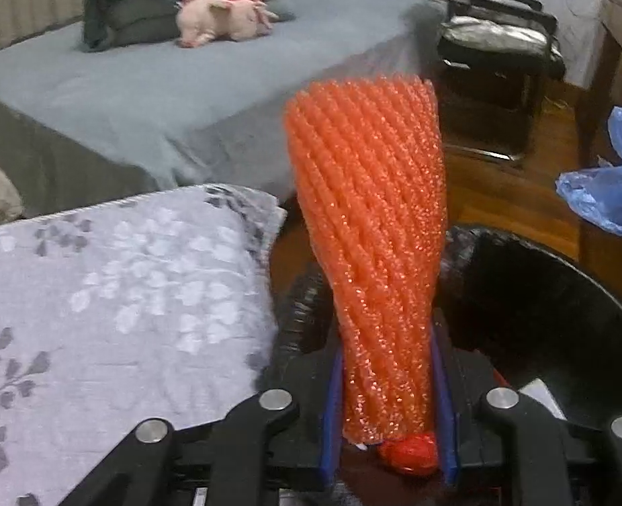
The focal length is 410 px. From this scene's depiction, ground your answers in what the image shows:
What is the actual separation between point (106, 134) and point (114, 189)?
11.0 centimetres

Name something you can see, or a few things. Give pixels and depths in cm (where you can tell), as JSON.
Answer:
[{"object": "orange foam net sleeve", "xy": [374, 241]}, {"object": "floral cushion", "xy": [72, 328], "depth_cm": 33.5}]

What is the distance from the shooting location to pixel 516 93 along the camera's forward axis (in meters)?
1.717

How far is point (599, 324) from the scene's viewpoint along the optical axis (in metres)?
0.325

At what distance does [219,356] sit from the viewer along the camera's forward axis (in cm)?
31.3

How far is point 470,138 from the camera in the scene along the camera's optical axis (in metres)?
1.561

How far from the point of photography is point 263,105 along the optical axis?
2.820ft

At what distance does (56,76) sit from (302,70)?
79.2cm

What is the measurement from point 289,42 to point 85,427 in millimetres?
1113

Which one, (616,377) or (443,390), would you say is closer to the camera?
(443,390)

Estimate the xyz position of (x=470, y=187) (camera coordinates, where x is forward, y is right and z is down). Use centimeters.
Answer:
(134.8, 55.4, -22.8)

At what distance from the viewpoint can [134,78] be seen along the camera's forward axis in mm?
905

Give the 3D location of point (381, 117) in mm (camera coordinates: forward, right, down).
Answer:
(138, 24, -48)

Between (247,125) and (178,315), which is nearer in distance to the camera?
(178,315)

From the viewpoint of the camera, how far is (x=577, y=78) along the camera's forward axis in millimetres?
1802

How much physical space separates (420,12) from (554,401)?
1.717 meters

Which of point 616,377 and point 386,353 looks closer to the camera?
point 386,353

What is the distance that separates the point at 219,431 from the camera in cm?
7.5
